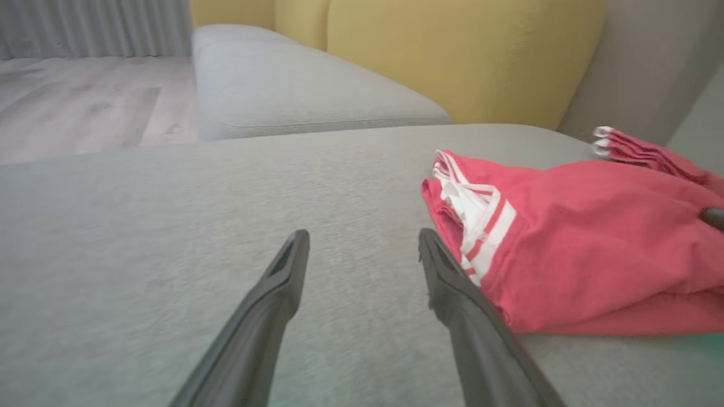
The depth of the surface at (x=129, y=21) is 95.3 in.
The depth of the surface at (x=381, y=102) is 23.7 in.
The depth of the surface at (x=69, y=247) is 5.9 in.
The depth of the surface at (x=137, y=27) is 97.3 in.
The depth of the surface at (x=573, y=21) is 22.1 in.
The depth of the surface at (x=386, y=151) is 12.0 in.
